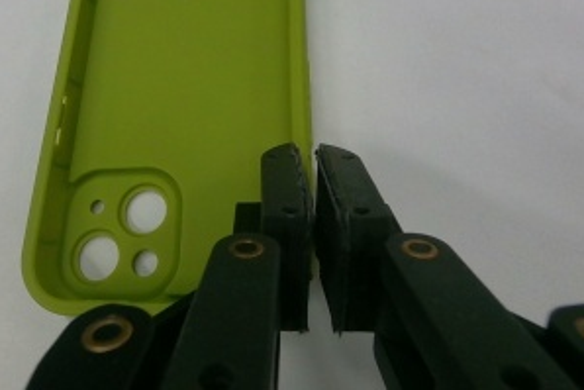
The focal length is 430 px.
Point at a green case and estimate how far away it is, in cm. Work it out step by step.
Position in the image: (179, 97)
Endpoints: (53, 94), (310, 140)
Span in pixels = √((310 − 53)² + (140 − 94)²) = 261 px
True span ≈ 7.4 cm
Depth = focal length × true span ÷ span in pixels = 430 × 7.4 ÷ 261 = 12.2 cm
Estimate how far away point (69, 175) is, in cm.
12.1
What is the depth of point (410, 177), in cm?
11.9
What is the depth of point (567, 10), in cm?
12.9
